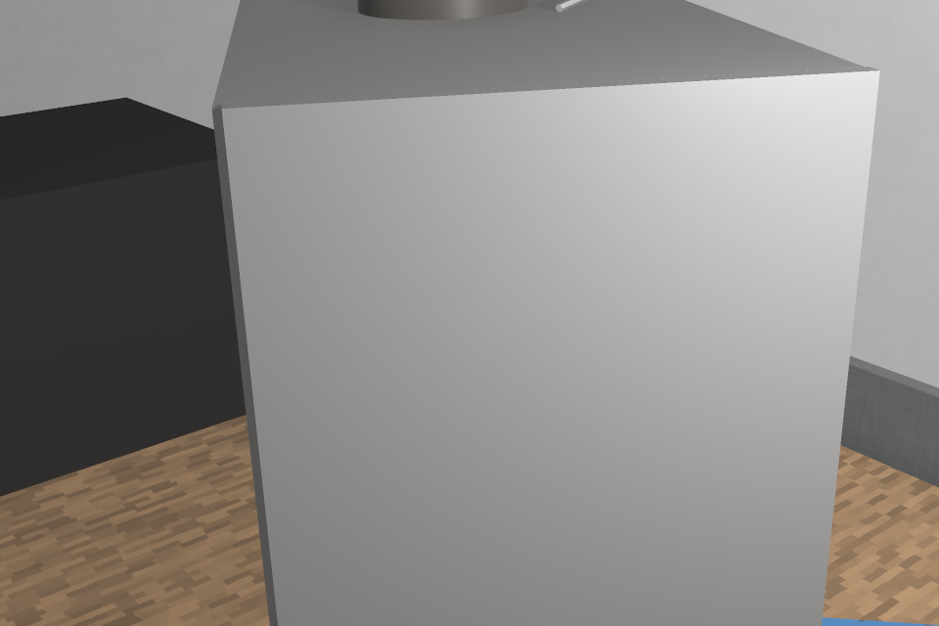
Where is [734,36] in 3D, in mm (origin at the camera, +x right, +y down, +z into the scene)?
(114, -119, 496)

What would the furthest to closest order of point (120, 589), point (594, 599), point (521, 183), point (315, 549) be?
1. point (120, 589)
2. point (594, 599)
3. point (315, 549)
4. point (521, 183)

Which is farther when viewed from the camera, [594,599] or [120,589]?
[120,589]

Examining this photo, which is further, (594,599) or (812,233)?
(594,599)

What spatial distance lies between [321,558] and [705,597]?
0.16 metres

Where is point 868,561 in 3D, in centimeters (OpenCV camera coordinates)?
(38.3, 23.9, 111.1)

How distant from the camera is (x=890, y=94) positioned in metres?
2.59

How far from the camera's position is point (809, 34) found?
263.3cm

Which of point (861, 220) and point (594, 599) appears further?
point (594, 599)

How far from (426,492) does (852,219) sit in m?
0.19

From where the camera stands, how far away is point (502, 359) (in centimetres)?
43.3

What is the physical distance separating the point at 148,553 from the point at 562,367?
0.83 m

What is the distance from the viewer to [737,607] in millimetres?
494

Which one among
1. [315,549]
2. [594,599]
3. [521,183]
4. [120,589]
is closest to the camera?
[521,183]

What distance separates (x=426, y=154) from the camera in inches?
15.74

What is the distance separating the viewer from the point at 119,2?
3.66 m

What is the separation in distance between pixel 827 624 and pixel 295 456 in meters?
0.67

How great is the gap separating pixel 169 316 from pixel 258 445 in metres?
1.40

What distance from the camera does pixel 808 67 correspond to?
0.43m

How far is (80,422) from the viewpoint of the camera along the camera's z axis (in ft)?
5.69

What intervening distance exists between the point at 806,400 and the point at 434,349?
152mm

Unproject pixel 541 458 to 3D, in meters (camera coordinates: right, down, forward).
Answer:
(0.028, 0.057, 0.452)

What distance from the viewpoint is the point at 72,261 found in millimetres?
1656
